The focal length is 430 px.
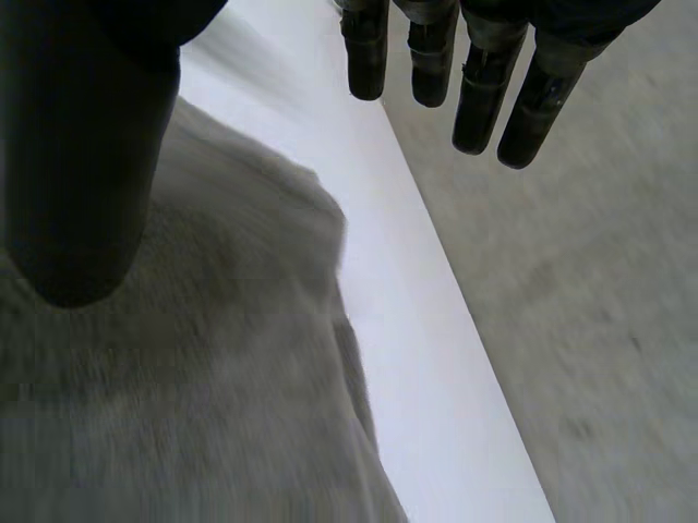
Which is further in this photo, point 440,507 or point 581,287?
point 581,287

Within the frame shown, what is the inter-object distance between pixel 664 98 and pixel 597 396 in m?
0.359

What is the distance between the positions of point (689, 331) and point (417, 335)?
0.971ft

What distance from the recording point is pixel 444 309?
54.3 cm

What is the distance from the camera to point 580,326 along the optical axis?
1.711 feet

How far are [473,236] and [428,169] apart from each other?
13.2 centimetres

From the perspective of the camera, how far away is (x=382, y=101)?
72.8 centimetres

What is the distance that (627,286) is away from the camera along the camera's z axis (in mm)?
498

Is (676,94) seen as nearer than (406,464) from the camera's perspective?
No

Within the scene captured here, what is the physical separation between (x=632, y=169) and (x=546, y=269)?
0.502 ft

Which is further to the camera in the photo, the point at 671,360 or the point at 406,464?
the point at 671,360

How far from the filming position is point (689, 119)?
48.3 centimetres

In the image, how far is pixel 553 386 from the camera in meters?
0.531

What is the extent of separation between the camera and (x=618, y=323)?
0.499m

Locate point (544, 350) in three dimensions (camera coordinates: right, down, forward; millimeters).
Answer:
(253, 117, 541)

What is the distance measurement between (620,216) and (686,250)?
0.247ft

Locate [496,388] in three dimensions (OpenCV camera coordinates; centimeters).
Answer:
(19.6, 16.9, 55.4)

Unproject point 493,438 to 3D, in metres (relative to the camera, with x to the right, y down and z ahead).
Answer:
(0.169, 0.206, 0.487)

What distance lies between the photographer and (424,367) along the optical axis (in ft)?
1.461

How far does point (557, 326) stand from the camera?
536mm

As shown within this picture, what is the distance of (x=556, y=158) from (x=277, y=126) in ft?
1.201
